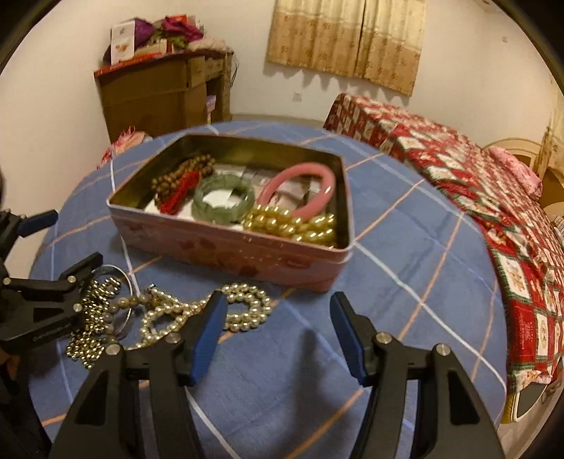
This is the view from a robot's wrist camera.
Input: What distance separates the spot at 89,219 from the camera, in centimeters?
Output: 17.8 centimeters
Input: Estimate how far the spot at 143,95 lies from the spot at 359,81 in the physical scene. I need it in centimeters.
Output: 196.6 centimeters
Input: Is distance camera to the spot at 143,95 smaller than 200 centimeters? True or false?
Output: True
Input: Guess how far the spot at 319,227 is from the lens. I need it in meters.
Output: 0.157 meters
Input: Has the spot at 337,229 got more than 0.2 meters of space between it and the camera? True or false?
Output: False
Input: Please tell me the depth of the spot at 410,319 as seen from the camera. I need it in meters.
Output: 0.146 meters
